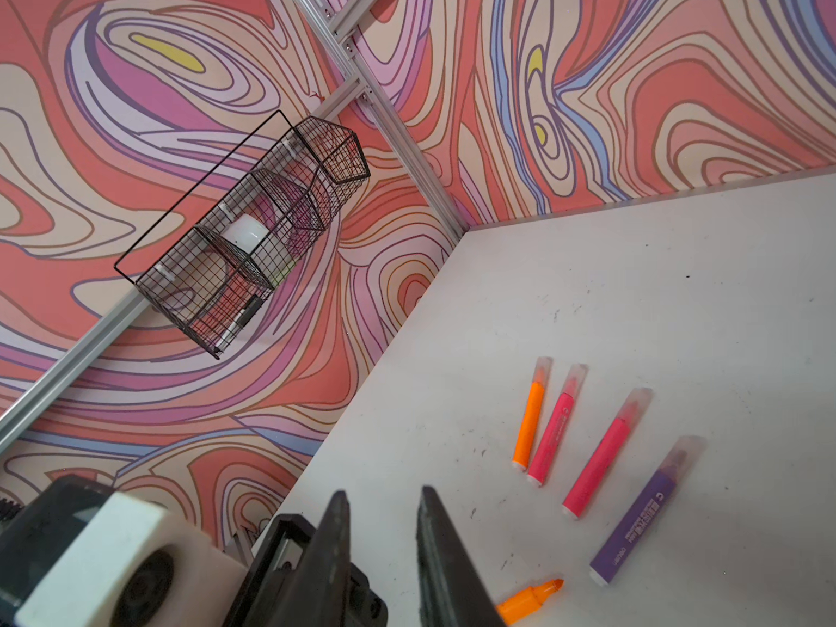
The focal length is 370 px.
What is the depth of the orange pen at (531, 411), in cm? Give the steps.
True size ≈ 13.6 cm
Edges: (519, 469), (544, 357)
Apparent size = sqrt((544 - 519)^2 + (469 - 357)^2) = 115 px
Depth = focal length * true size / apparent size = 370 * 13.6 / 115 = 43.8 cm
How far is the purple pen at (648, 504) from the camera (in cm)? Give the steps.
True size ≈ 14.3 cm
Edges: (595, 580), (697, 436)
Apparent size = sqrt((697 - 595)^2 + (580 - 436)^2) = 176 px
Depth = focal length * true size / apparent size = 370 * 14.3 / 176 = 30.1 cm
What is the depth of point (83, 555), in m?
0.096
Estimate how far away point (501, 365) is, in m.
0.509
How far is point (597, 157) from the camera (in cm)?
57.5
